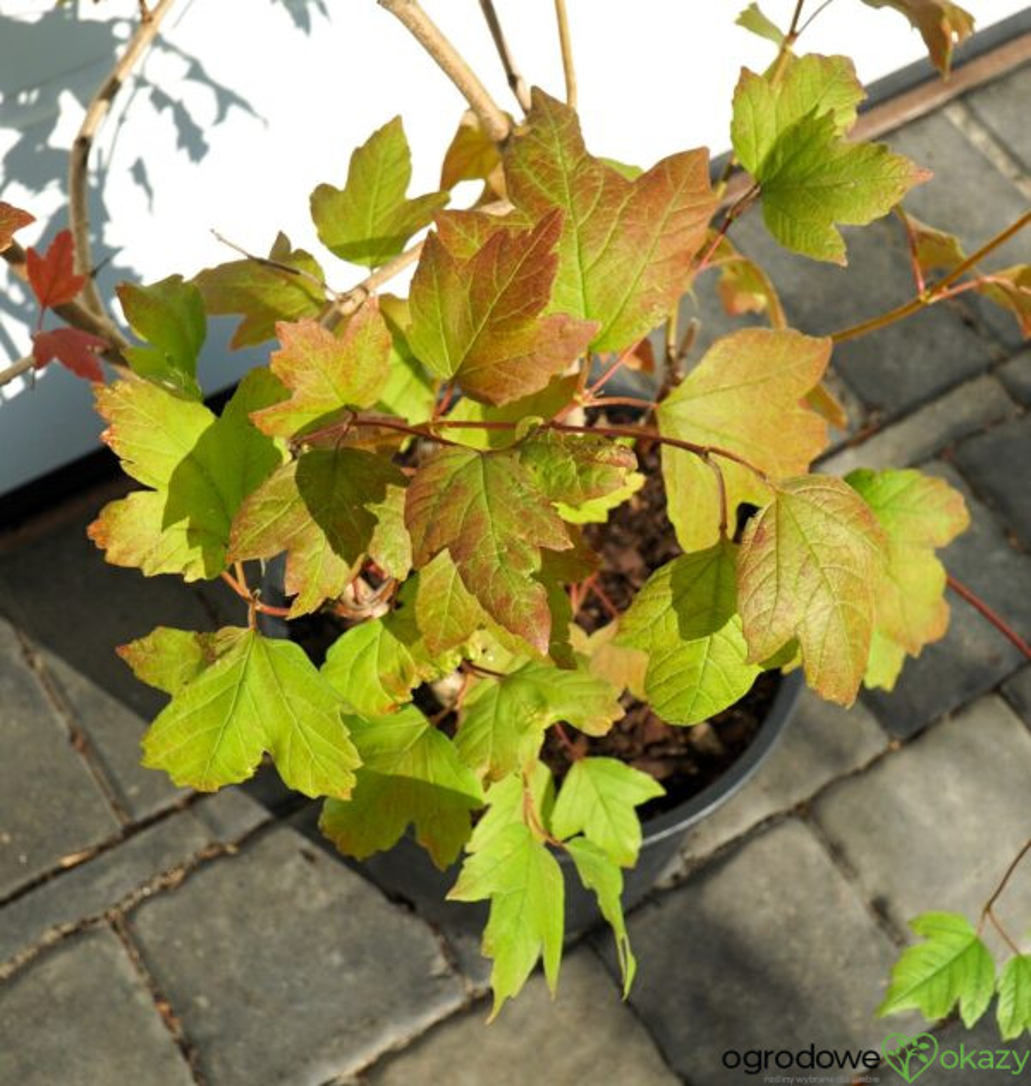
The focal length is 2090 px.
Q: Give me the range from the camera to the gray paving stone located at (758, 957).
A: Roughly 0.998 m
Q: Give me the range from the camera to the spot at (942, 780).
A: Roughly 1.044 m
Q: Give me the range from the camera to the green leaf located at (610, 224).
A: Roughly 0.660 m
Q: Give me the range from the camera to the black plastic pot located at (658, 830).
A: Roughly 0.871 m
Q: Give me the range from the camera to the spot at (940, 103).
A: Roughly 1.221 m
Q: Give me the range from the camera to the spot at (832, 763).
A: Roughly 1.043 m
